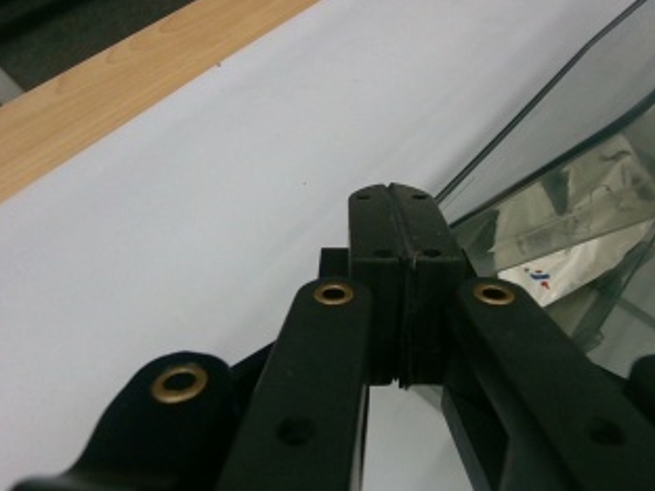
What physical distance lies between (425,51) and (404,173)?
11.0 centimetres

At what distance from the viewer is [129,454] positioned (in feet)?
0.170

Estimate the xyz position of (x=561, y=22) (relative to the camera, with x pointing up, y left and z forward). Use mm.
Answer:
(164, -171, 321)

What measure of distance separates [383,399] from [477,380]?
124mm

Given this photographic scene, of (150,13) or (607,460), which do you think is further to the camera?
(150,13)

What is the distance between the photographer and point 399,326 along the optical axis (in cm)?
9.0

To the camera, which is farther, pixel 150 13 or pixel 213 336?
pixel 150 13

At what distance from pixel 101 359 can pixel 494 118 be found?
0.806 feet

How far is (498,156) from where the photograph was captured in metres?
0.253

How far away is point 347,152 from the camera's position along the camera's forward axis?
0.855ft

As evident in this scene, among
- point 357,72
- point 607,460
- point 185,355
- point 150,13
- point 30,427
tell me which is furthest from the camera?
point 150,13

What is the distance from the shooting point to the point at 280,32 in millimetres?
319

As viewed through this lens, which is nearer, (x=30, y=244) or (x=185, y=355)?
(x=185, y=355)

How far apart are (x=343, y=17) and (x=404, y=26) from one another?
0.044 metres

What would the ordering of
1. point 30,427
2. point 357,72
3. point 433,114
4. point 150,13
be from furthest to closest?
point 150,13 > point 357,72 > point 433,114 > point 30,427

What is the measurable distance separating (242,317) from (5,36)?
1.637 meters

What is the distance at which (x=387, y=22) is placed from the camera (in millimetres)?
324

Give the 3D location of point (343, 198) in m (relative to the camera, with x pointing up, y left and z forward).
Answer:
(0.025, -0.009, 0.244)

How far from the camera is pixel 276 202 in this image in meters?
0.244

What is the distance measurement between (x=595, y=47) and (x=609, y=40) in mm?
14

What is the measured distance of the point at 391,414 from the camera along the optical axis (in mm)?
186

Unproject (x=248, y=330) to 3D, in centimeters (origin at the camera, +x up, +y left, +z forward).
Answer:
(-3.8, 3.5, 20.7)

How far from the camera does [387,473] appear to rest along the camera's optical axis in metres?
0.174
